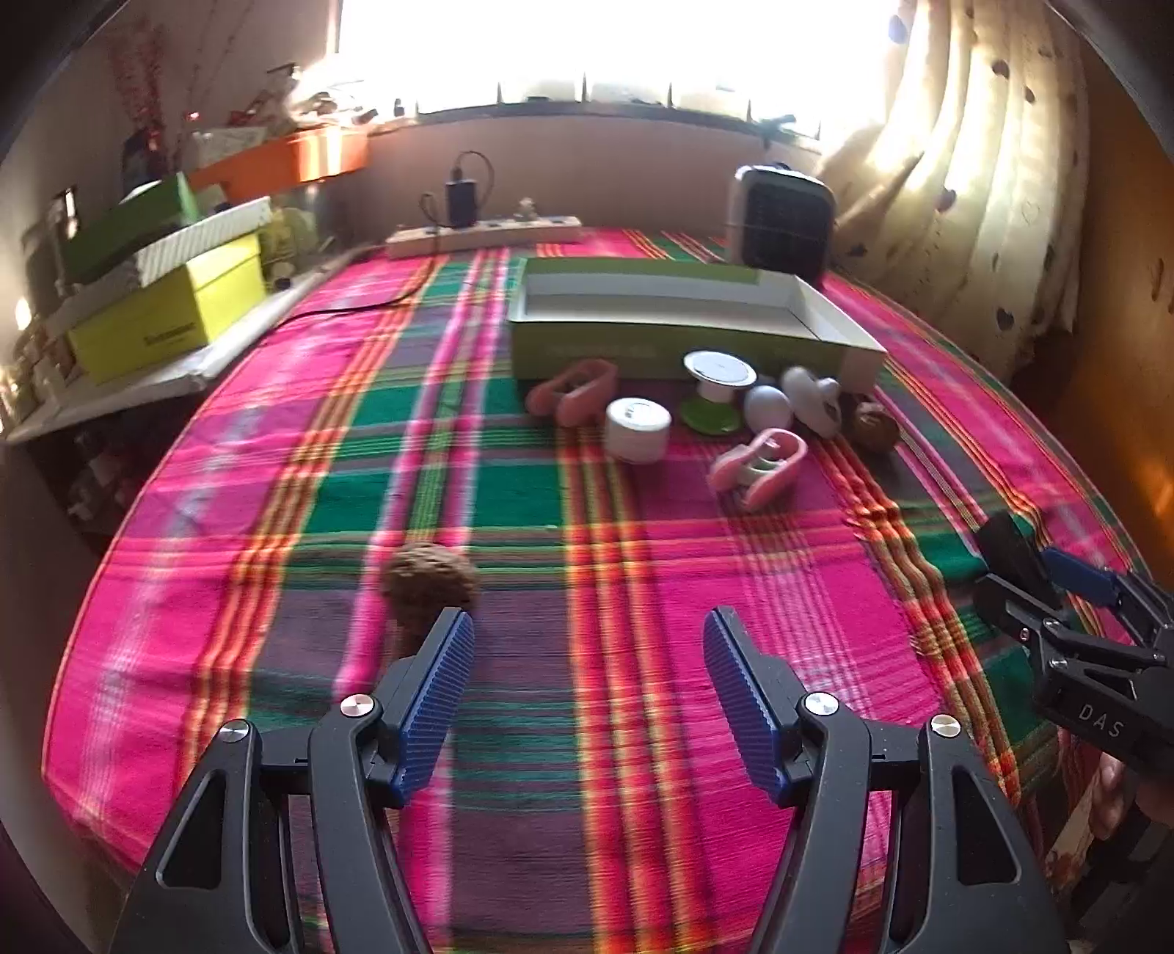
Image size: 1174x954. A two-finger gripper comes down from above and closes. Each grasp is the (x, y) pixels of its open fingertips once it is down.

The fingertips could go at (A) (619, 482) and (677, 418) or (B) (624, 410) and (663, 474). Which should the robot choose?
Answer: B

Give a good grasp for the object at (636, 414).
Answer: [[583, 434], [688, 448]]

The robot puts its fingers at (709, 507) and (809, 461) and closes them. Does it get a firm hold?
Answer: Yes

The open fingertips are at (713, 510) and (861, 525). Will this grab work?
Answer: No

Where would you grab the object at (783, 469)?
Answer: [[680, 469], [823, 482]]

